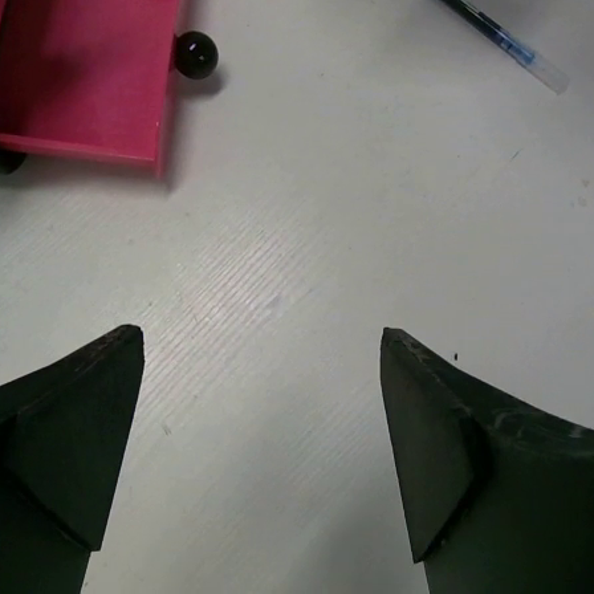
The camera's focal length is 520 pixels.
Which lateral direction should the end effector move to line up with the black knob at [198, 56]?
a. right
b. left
b
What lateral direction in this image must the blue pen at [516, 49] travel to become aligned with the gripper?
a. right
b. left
b
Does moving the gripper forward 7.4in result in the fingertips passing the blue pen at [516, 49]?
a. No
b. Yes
a
